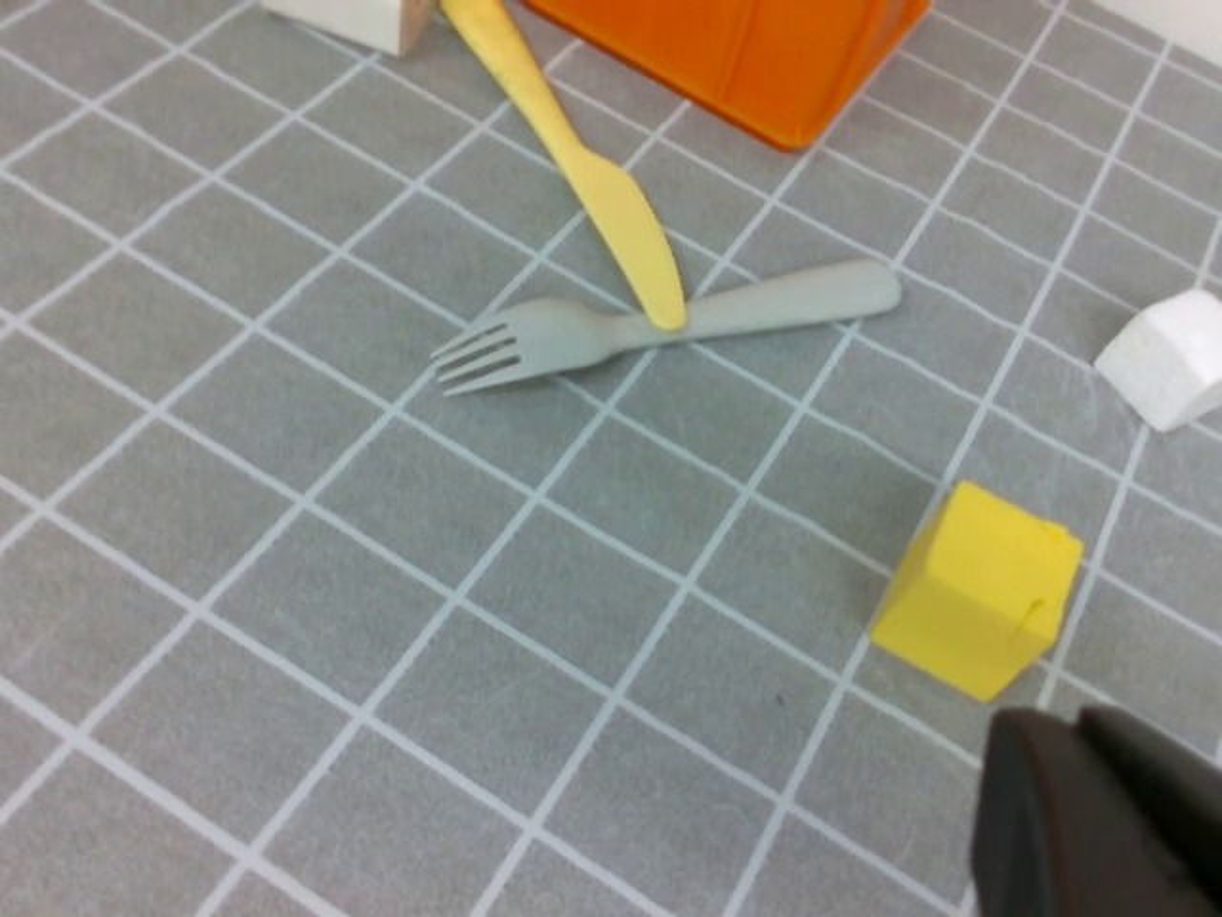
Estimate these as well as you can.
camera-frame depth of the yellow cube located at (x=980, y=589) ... 28 cm
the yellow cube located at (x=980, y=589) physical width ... 4 cm
